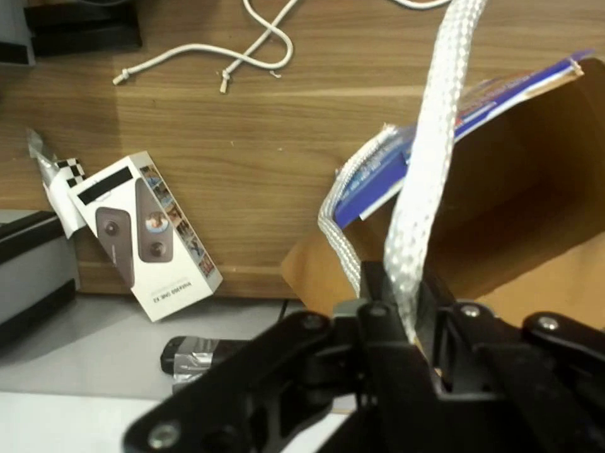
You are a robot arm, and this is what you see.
> Is the surface at 408,251 out past 7 centimetres from the camera?
Yes.
> From where this photo was taken, how far away is the box @ 590,283? Tell me briefly.
Maybe 45.4 centimetres.
> I'm checking: the surface at 535,240 further than 30 centimetres from the camera?
Yes.
> Which would the camera see as farther away: the surface at 190,33 or the surface at 425,149? Tell me briefly.
The more distant is the surface at 190,33.
